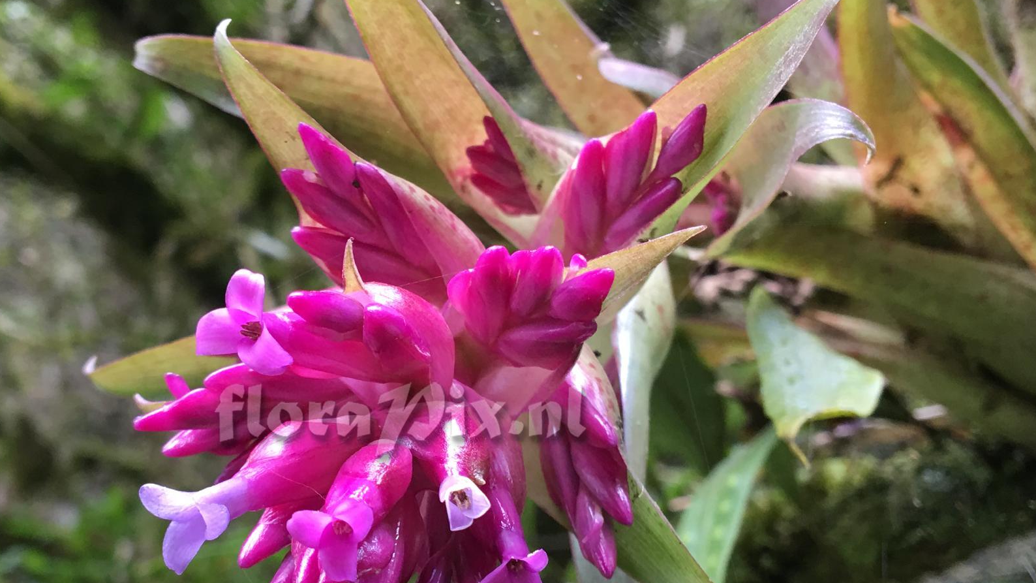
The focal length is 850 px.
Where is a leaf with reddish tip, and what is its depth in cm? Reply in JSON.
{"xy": [308, 89], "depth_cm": 14.0}
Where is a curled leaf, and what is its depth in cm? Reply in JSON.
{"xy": [749, 78], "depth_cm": 10.8}
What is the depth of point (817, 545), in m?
0.205
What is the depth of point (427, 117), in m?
0.129
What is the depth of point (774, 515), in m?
0.216
